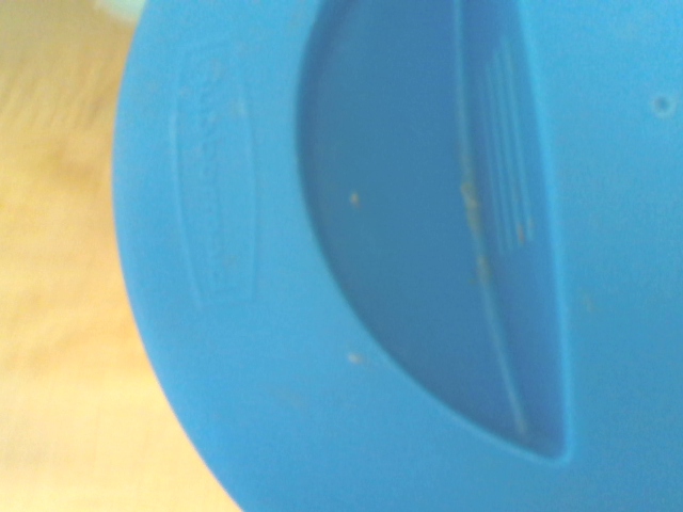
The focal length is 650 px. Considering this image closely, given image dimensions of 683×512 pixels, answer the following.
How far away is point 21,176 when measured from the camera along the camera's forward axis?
0.40 metres

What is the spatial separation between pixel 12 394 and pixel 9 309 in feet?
0.16

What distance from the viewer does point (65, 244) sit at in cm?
39.4

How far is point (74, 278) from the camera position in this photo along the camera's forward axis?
0.39 m

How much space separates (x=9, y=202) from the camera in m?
0.40

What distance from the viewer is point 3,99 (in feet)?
1.34

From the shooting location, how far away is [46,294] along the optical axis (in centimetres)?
38.8

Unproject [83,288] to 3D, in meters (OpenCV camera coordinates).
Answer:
(-0.154, 0.023, 0.389)

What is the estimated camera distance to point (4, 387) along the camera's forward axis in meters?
0.38

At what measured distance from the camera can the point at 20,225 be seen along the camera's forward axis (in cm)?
39.6

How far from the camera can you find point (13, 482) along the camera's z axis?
36.7 cm

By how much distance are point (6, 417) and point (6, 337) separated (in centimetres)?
4.6

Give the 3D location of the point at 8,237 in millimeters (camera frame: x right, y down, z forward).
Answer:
(-202, -8, 394)

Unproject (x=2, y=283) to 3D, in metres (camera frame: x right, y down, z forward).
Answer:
(-0.202, 0.019, 0.389)
